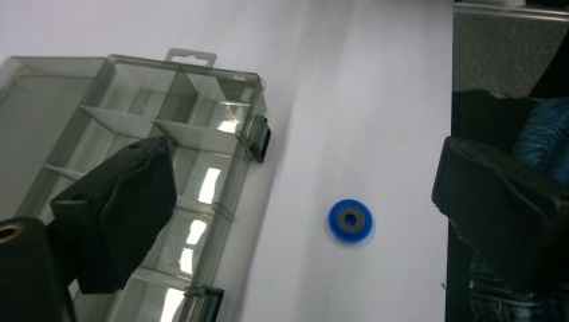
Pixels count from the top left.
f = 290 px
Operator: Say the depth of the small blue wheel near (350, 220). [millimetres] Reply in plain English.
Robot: Looking through the camera, the small blue wheel near (350, 220) is about 195 millimetres away.
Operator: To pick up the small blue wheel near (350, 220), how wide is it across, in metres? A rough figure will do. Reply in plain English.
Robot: The true width of the small blue wheel near (350, 220) is 0.03 metres.
